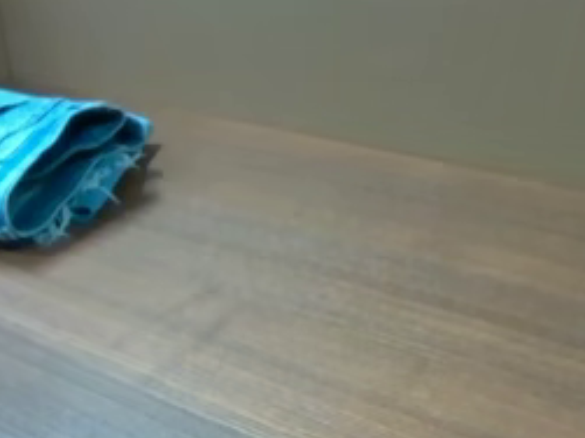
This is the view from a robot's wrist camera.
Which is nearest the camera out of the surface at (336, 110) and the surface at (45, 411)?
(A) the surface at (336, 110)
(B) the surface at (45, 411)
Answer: B
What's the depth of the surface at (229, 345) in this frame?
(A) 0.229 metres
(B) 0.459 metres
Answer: B
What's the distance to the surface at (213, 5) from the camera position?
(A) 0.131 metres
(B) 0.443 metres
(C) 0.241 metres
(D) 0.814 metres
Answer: D
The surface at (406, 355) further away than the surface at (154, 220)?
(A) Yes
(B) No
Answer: B
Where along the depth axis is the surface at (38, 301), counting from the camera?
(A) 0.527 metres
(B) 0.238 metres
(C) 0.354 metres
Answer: A
